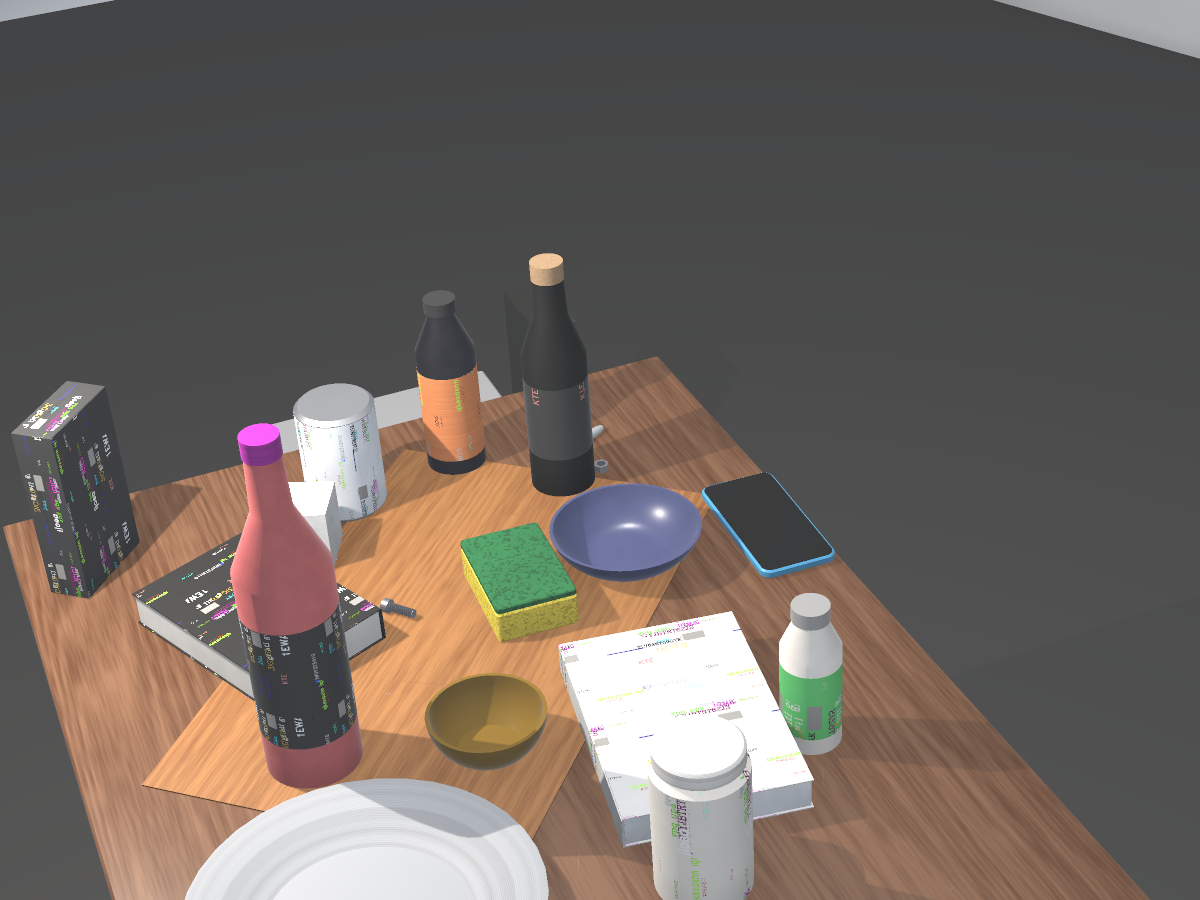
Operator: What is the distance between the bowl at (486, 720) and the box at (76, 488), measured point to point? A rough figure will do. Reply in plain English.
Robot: Around 43 centimeters, point to point.
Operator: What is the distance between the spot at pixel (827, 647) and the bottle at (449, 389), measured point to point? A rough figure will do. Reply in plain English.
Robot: Around 52 centimeters, point to point.
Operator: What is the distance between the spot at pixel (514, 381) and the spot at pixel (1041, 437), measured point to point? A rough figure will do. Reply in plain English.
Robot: Around 106 centimeters, point to point.
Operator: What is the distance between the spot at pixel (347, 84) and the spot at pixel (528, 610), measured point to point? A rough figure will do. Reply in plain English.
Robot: Around 376 centimeters, point to point.
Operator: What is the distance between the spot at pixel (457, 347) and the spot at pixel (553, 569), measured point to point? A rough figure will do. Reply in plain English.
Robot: Around 26 centimeters, point to point.
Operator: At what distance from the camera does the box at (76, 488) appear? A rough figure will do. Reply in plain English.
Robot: 177 centimeters or so.
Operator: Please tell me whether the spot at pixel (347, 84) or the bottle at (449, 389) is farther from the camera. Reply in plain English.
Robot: Probably the spot at pixel (347, 84).
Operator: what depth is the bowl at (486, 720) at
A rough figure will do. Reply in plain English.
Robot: 163 centimeters or so.
